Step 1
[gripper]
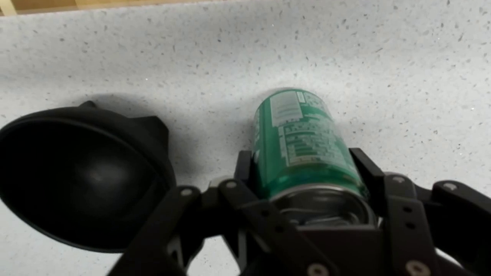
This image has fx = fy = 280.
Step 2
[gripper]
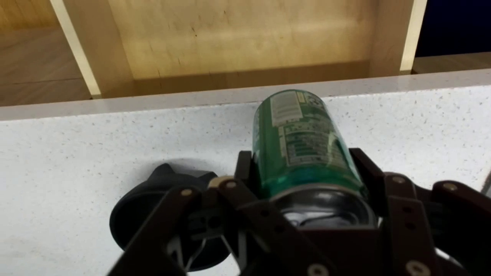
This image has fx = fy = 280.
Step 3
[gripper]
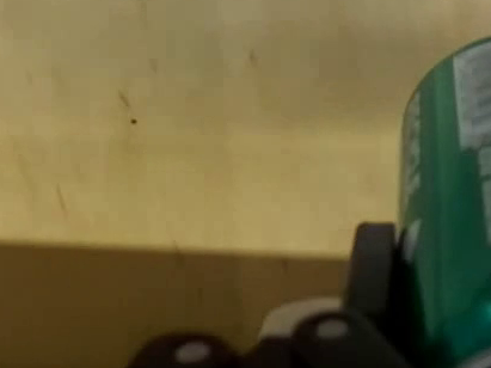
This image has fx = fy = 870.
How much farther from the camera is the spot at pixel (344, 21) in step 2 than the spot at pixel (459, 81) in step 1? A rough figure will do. 17 cm
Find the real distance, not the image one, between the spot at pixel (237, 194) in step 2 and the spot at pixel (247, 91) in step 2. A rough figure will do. 18 cm
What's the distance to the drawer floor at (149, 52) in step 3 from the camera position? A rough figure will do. 30 cm
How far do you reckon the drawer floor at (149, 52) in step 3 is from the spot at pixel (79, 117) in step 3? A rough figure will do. 4 cm
